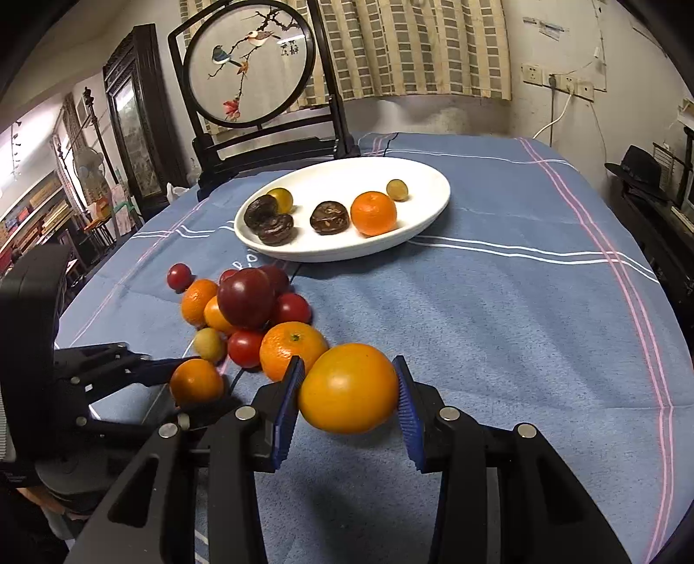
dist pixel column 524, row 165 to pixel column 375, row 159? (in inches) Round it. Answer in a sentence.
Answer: The segment joining pixel column 524, row 165 and pixel column 375, row 159 has a length of 11 inches.
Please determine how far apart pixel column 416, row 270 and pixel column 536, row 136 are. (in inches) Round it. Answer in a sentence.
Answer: The estimated distance from pixel column 536, row 136 to pixel column 416, row 270 is 40 inches.
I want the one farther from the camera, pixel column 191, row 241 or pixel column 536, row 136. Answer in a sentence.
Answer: Of the two, pixel column 191, row 241 and pixel column 536, row 136, the farther is pixel column 536, row 136.
